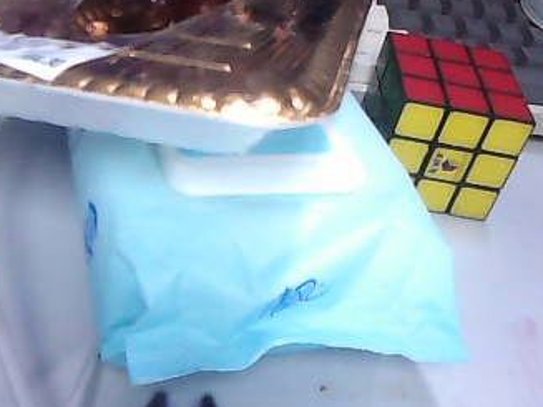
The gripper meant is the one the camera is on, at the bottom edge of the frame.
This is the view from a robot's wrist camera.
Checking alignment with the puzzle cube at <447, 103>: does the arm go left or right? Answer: right
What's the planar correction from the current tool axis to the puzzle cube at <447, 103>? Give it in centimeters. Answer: 8.6 centimeters to the right; 7.3 centimeters down
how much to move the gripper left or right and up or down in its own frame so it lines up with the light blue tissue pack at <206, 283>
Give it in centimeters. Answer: 0.6 centimeters to the left; 7.5 centimeters down
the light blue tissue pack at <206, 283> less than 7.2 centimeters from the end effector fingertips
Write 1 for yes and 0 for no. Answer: 0
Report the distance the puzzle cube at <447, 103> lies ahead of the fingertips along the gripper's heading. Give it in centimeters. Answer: approximately 20.7 centimeters
